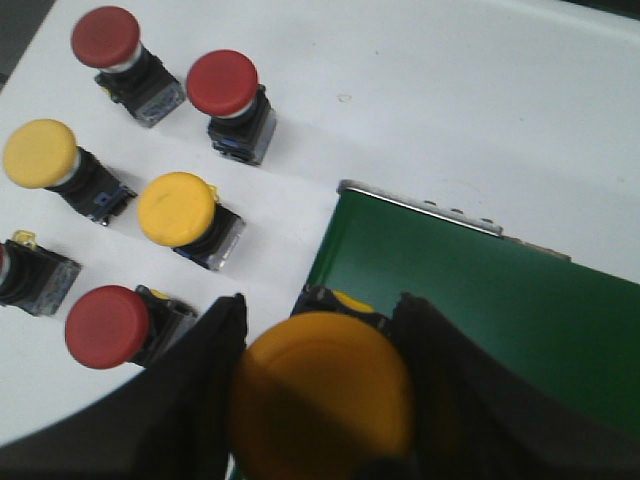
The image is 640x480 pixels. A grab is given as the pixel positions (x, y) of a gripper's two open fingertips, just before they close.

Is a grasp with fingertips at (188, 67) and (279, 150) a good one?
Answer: Yes

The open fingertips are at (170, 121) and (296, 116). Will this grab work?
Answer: Yes

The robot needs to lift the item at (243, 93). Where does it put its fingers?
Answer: [[183, 109], [284, 107]]

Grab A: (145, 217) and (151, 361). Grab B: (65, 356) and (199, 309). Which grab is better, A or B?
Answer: B

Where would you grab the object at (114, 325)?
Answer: [[119, 391], [143, 270]]

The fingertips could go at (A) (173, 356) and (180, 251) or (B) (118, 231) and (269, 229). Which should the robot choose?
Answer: B

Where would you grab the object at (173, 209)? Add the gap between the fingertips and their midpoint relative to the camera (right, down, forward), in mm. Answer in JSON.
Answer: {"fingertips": [[156, 266], [230, 181]], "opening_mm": 61, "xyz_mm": [-70, 3, 269]}

